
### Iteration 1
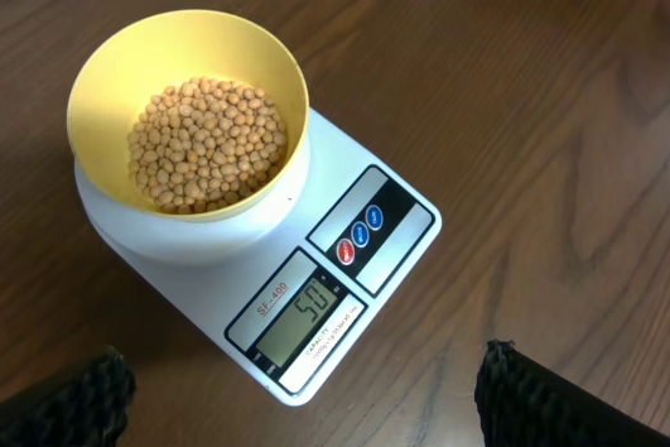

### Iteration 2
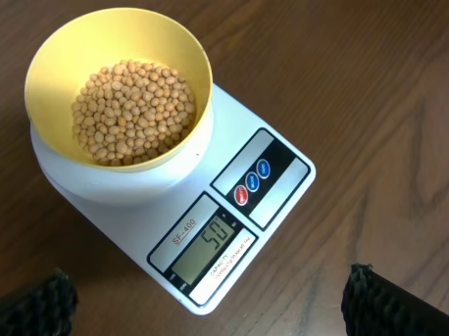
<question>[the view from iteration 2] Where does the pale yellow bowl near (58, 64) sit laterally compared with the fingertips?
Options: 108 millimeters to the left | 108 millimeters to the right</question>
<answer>108 millimeters to the left</answer>
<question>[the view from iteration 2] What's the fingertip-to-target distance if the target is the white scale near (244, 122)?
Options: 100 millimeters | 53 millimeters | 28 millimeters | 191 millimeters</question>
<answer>191 millimeters</answer>
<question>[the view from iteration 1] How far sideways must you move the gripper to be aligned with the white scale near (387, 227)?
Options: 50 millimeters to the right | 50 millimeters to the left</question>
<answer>50 millimeters to the right</answer>
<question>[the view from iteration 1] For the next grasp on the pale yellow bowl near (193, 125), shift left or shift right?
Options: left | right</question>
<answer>left</answer>
